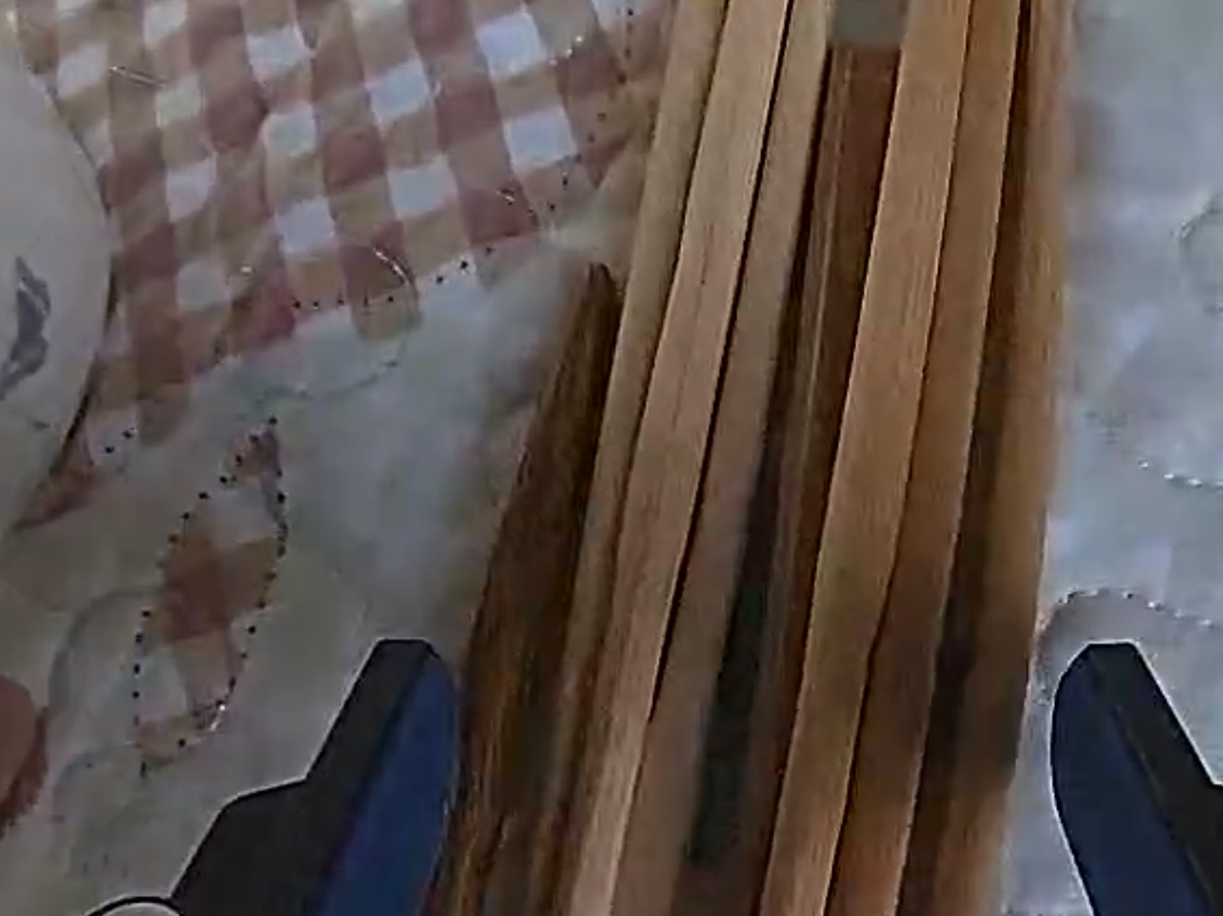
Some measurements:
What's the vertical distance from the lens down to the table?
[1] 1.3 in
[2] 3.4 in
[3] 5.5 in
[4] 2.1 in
[3]

